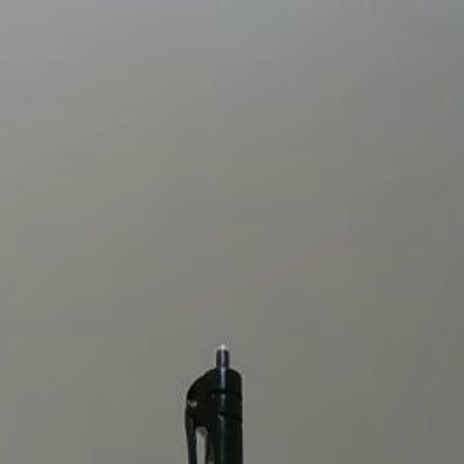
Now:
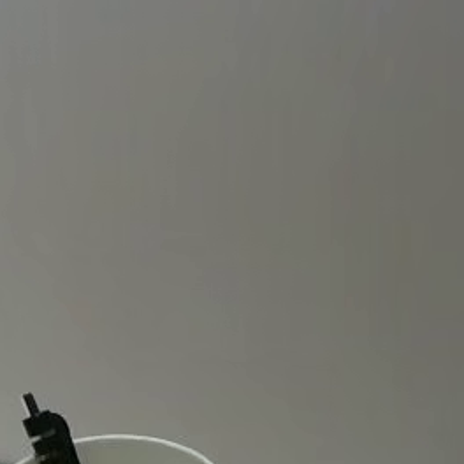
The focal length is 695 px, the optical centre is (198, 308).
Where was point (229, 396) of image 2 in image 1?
out of view
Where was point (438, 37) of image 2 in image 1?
out of view
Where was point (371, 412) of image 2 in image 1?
out of view
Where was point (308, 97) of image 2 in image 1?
out of view
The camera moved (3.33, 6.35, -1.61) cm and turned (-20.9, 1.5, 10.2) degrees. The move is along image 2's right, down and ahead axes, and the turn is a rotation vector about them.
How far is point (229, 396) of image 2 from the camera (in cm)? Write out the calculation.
Match in image 1: out of view, so can't triangulate
Depth ≈ 39.6 cm
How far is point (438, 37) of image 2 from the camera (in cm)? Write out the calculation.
Match in image 1: out of view, so can't triangulate
Depth ≈ 30.3 cm
